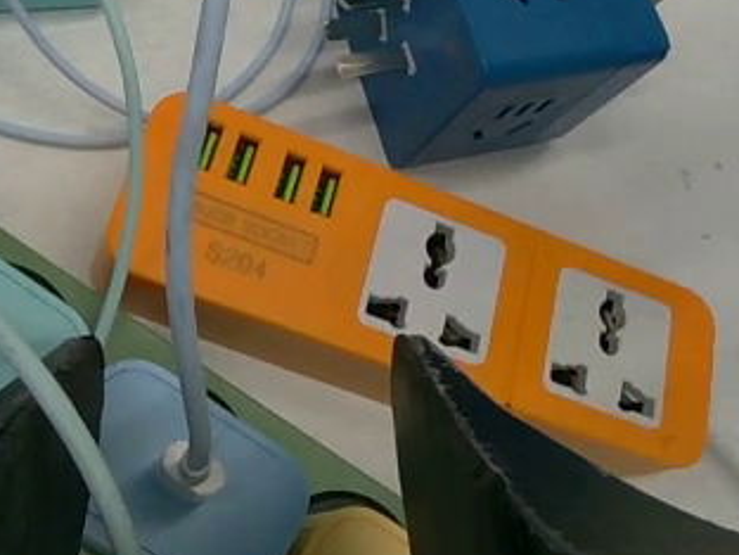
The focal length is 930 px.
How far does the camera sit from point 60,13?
0.243 meters

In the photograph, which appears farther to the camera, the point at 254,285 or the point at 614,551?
the point at 254,285

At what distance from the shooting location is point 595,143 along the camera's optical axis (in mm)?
297

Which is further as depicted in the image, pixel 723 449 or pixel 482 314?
pixel 723 449

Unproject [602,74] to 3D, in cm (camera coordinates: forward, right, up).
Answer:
(23.7, 5.9, 5.2)

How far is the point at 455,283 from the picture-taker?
0.229 metres

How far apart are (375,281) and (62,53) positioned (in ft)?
0.346

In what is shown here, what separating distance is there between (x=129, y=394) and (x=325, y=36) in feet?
0.499

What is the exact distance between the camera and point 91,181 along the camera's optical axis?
0.768ft

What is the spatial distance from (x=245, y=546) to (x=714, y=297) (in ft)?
0.642

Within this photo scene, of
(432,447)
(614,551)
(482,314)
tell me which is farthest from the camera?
(482,314)

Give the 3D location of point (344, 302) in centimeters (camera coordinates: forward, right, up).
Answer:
(21.8, -0.6, -0.5)

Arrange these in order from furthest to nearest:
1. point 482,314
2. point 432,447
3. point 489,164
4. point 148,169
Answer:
point 489,164, point 482,314, point 148,169, point 432,447

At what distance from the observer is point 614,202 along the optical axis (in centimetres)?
29.3

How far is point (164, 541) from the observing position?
0.486 ft

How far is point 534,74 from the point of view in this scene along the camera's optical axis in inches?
8.85

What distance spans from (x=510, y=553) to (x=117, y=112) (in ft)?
0.636

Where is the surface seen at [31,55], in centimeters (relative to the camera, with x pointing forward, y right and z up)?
(23.7, -9.0, 5.9)

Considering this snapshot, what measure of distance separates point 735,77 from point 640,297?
125 millimetres

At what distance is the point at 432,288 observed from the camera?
0.232m

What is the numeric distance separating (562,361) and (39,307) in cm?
13.2

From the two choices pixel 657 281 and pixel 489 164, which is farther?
pixel 489 164

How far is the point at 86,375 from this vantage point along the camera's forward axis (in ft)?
0.432
